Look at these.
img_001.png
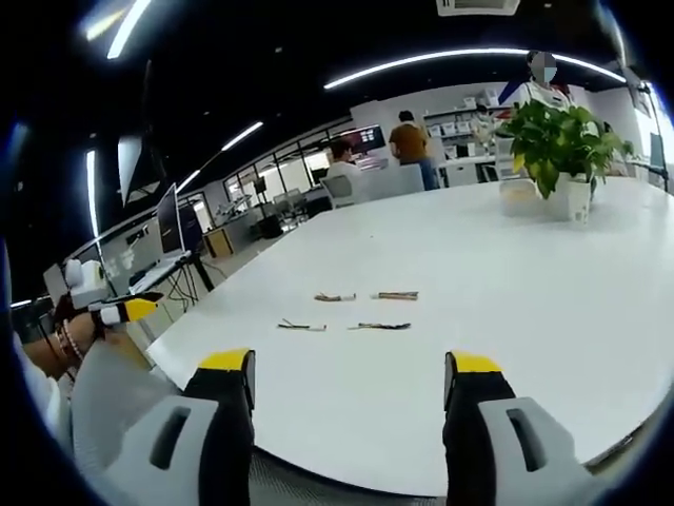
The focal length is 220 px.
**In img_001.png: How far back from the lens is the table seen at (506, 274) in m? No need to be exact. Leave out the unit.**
0.30

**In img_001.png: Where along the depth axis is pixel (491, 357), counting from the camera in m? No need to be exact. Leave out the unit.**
0.19

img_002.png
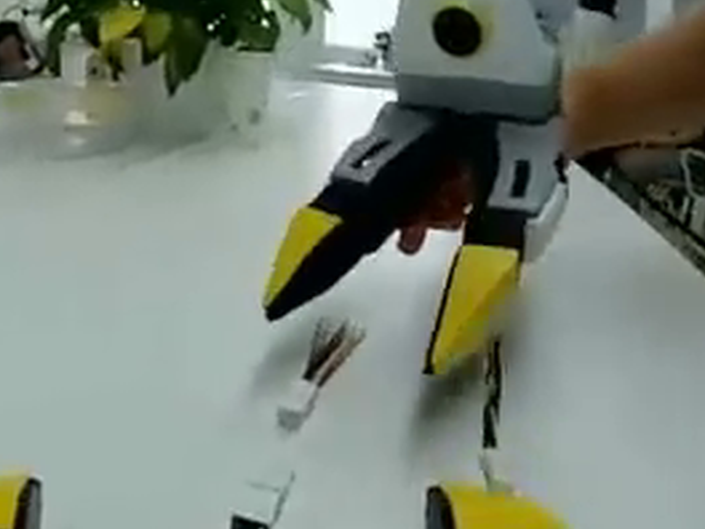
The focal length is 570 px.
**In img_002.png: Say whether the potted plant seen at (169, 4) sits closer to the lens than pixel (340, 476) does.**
No

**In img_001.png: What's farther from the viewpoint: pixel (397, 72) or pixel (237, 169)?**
pixel (237, 169)

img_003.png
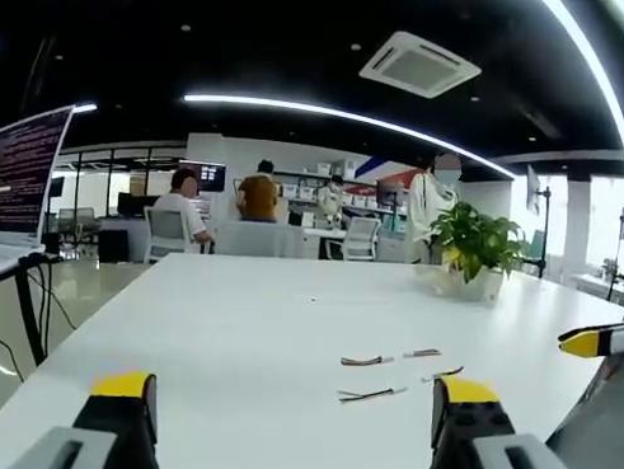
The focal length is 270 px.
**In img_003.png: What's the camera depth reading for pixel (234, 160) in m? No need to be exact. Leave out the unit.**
5.33

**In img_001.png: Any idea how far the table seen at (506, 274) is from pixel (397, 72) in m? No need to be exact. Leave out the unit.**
4.94

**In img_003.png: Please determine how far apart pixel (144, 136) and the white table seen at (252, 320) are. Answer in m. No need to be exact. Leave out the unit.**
6.00

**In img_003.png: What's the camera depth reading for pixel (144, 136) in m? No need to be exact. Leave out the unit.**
4.77

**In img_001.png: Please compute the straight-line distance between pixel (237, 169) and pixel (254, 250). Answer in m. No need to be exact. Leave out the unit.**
3.13

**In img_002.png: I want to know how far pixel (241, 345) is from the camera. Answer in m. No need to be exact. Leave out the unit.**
0.24

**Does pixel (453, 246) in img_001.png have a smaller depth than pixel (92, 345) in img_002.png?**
No

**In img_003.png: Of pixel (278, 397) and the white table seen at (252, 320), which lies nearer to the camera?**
pixel (278, 397)

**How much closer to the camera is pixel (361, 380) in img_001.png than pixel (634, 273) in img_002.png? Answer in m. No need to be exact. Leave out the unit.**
0.16

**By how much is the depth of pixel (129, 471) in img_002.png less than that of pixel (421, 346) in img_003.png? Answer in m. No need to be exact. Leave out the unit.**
0.30

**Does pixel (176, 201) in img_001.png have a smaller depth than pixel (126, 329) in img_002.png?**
No

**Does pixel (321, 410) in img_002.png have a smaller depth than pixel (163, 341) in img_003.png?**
Yes

